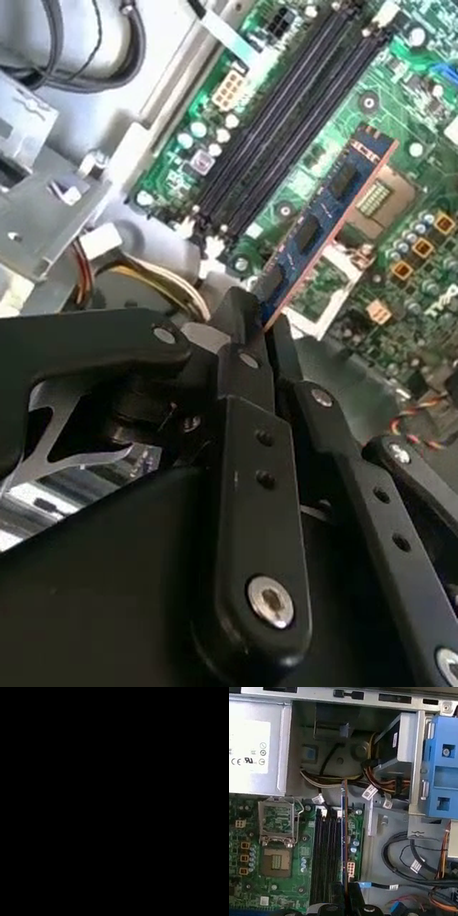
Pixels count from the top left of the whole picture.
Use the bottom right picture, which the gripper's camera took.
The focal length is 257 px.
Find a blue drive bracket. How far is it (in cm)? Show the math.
Location: (453, 766)
Edges: (446, 818), (454, 716)
Span in the image = √((454 - 446)² + (818 - 716)²) = 102 px
Physical span ≈ 8.2 cm
Distance = focal length × physical span / span in the image = 257 × 8.2 / 102 = 20.7 cm
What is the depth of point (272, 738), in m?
0.213
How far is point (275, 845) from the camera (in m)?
0.359
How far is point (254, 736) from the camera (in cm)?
21.3
